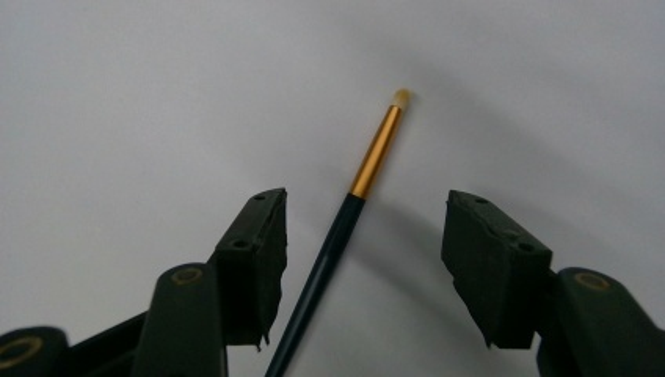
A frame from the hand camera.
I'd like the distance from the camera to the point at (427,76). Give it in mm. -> 129
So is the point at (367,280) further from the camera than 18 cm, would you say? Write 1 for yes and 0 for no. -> 0
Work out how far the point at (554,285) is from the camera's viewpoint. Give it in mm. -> 67
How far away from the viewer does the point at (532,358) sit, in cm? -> 10.3
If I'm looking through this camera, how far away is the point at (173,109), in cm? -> 14.8
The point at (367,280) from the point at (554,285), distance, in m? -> 0.071
